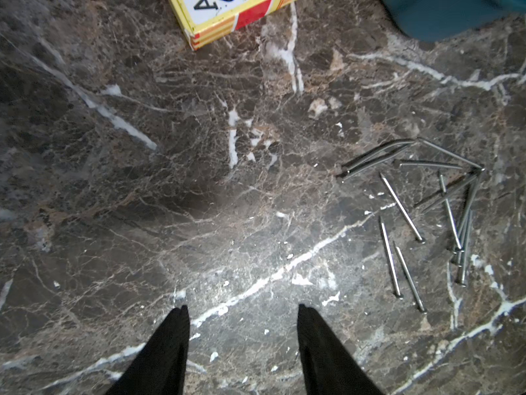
Prompt: How far do I shift left or right to line up with the loose nails at pixel (400, 207), in centimeters?
Response: Roughly 13.6 centimetres right.

Prompt: How far does the arm still need to advance before the fingertips are even with the loose nails at pixel (400, 207), in centimeters?
Response: 10.4 centimetres ahead.

